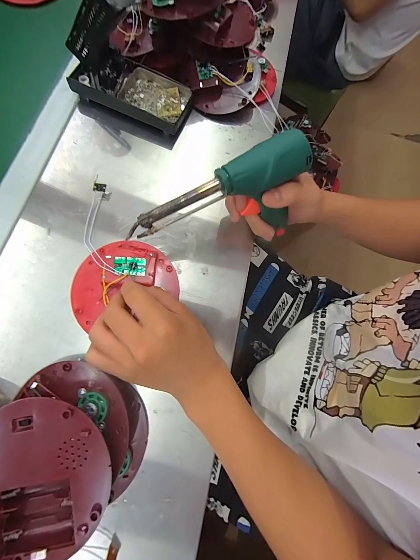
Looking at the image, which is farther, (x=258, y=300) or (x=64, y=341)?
(x=258, y=300)

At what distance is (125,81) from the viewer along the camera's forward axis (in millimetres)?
311

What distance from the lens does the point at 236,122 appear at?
1.200 ft

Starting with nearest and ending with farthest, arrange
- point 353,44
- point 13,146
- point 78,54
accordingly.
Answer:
point 78,54, point 13,146, point 353,44

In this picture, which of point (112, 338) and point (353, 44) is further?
point (353, 44)

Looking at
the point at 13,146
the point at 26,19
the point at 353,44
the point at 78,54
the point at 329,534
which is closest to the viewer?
the point at 329,534

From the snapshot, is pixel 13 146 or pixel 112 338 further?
pixel 13 146

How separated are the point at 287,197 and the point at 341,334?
0.218 meters

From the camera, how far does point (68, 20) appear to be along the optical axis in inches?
14.44

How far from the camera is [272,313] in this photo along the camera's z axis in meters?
0.443

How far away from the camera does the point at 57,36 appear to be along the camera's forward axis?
0.389 meters

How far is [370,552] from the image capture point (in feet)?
0.791

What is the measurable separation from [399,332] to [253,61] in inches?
16.57

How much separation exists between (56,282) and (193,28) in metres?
0.378

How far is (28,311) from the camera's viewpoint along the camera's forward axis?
0.842 ft

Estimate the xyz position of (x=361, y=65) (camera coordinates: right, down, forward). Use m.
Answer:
(0.457, -0.652, 0.701)

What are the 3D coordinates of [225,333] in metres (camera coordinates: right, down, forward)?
(0.037, 0.132, 0.623)

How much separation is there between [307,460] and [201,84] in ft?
1.738

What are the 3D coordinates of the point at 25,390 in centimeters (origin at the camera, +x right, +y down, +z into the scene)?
(-17.1, 10.0, 21.6)

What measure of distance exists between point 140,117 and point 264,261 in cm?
30.8

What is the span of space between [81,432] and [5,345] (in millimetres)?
134

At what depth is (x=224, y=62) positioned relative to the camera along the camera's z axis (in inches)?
12.94

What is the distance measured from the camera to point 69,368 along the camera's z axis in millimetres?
232
